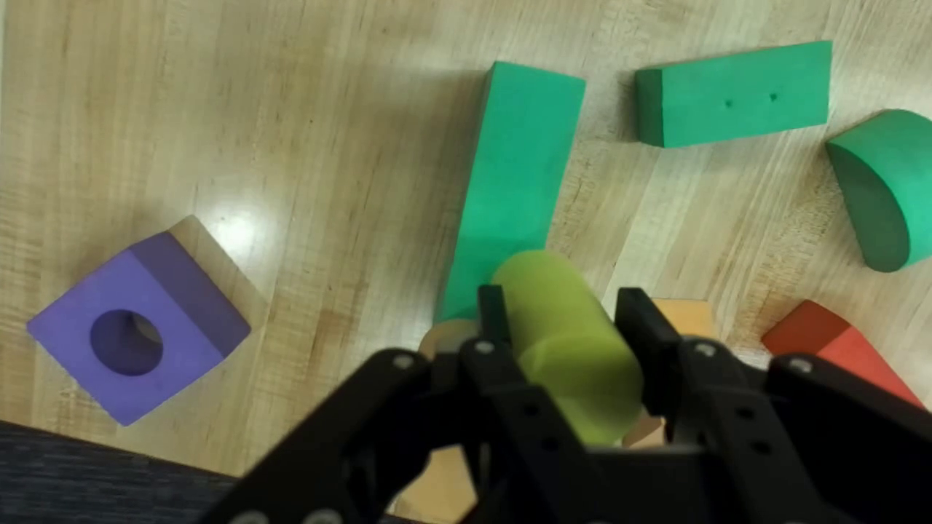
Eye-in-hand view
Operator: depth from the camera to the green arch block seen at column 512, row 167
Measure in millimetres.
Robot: Looks like 215 mm.
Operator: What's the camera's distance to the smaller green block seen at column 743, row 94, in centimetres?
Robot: About 24.4 cm.
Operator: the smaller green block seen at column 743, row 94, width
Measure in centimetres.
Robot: Roughly 3.8 cm.
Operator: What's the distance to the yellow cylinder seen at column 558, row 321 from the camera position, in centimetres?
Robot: Close to 14.8 cm.
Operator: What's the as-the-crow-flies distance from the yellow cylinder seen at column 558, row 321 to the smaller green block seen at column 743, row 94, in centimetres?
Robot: 16.7 cm or so.
